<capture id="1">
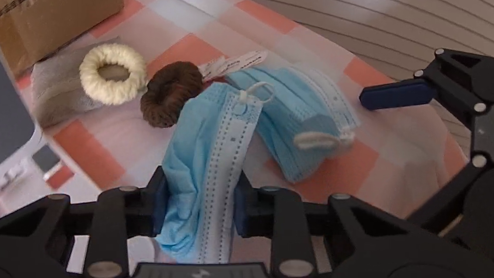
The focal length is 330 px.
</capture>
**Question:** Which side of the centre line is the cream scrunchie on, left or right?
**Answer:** left

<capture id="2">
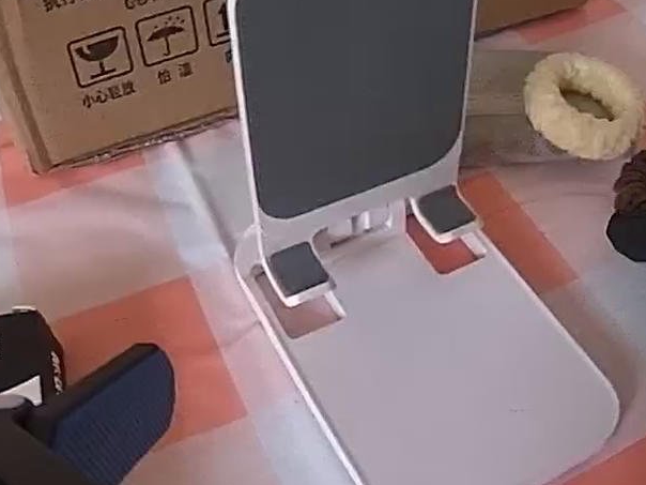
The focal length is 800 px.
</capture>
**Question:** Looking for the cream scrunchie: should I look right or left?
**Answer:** right

